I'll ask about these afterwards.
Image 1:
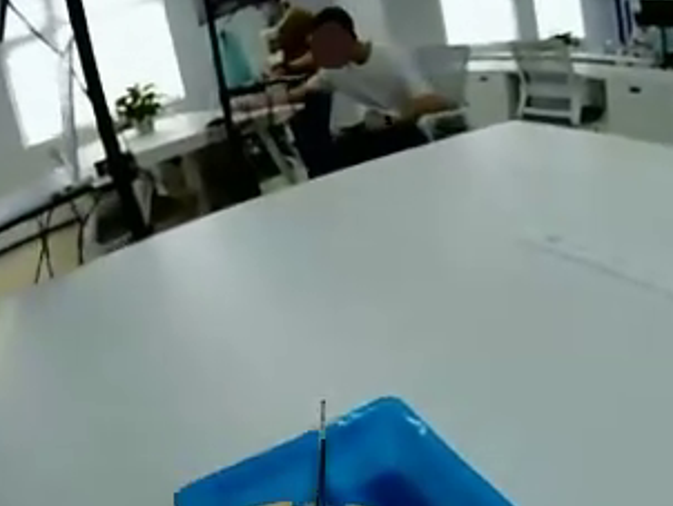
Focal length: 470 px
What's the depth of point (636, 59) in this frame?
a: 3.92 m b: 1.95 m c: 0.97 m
a
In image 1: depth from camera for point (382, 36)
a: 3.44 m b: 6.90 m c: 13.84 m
a
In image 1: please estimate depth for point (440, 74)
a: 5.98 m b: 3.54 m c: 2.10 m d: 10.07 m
c
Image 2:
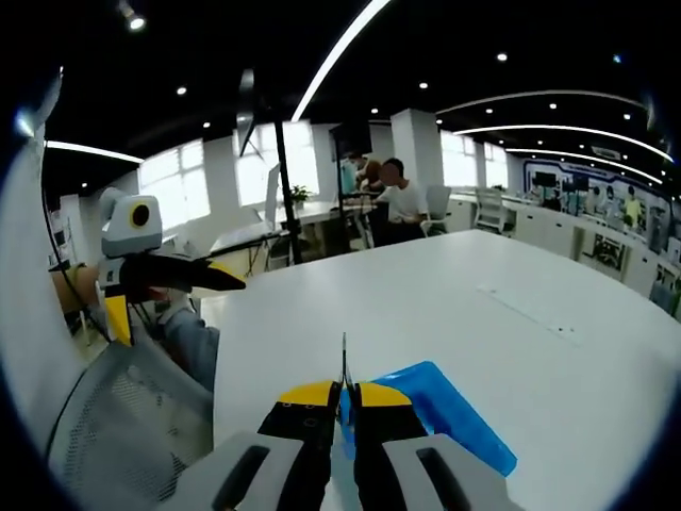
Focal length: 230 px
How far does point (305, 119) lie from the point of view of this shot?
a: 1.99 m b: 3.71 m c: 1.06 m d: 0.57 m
b
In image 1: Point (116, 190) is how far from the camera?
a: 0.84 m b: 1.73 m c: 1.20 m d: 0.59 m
a
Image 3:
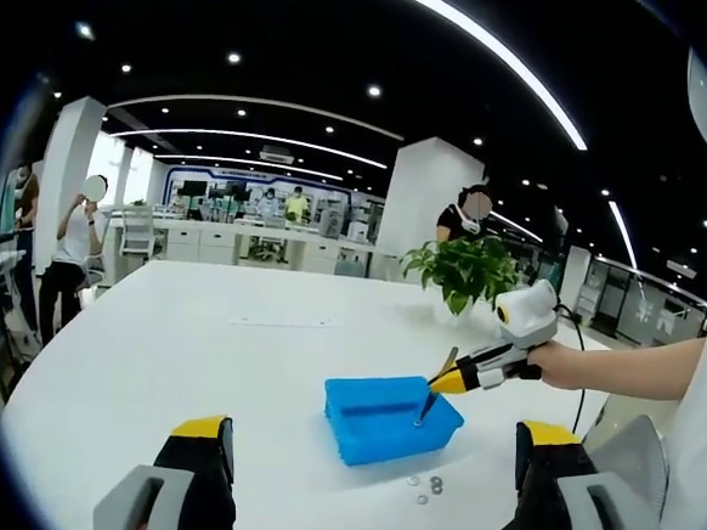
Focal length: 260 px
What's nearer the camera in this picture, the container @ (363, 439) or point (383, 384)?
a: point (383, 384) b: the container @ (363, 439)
b
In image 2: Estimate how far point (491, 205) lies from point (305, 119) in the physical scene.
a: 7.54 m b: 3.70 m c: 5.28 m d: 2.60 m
b
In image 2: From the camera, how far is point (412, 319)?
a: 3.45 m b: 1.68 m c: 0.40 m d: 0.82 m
c
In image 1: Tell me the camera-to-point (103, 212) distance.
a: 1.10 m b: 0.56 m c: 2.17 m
c
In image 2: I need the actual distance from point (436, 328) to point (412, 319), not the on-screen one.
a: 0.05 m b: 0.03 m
a
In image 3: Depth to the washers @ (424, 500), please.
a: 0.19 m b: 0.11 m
a
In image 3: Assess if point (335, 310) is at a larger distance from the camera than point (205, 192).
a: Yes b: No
b
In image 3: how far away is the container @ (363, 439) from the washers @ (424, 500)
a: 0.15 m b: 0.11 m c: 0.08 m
b
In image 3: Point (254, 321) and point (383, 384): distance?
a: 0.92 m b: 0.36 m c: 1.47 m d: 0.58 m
b
